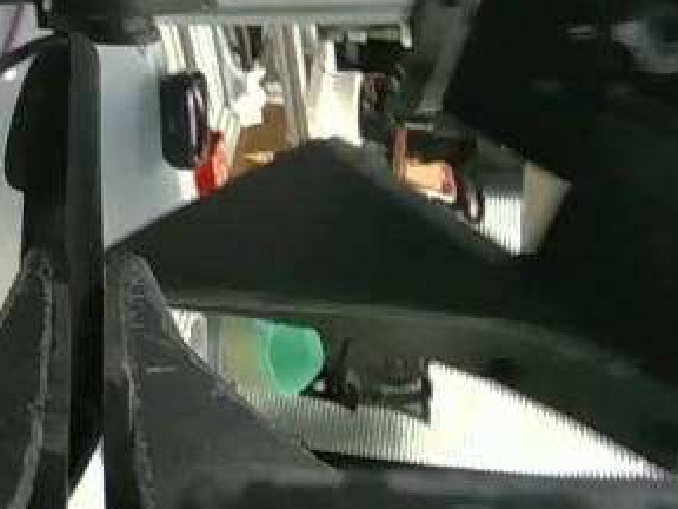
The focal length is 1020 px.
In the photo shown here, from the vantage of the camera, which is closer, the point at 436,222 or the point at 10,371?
the point at 10,371

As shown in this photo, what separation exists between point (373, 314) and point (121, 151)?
0.604m

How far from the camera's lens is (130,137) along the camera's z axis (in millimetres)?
793

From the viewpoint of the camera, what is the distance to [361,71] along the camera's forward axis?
1.607 meters

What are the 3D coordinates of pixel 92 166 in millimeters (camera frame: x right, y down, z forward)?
(-34, -12, 137)

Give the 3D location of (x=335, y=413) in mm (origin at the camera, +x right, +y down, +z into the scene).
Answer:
(-42, 692, 4699)

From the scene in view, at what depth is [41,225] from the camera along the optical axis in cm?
13.5

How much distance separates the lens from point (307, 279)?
206 mm

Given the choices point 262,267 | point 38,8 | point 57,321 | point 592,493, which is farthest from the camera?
point 38,8

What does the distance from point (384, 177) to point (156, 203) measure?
65.3cm

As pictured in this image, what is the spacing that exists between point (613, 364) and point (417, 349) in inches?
1.45

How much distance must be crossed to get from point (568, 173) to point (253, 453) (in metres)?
0.153

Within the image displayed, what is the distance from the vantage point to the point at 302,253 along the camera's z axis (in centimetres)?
21.1

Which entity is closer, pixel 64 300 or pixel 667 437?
pixel 64 300

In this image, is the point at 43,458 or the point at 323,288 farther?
the point at 323,288

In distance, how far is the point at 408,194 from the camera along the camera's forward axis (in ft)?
0.778

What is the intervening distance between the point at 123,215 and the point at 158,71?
148 millimetres

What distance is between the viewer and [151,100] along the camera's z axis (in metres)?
0.844

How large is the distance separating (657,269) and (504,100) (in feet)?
0.147

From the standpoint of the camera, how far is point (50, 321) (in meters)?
0.107

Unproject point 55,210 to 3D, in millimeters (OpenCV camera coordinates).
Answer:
(-38, -6, 132)

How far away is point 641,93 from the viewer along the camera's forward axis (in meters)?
0.212

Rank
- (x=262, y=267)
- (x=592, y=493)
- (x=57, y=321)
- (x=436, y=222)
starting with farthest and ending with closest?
1. (x=436, y=222)
2. (x=262, y=267)
3. (x=57, y=321)
4. (x=592, y=493)
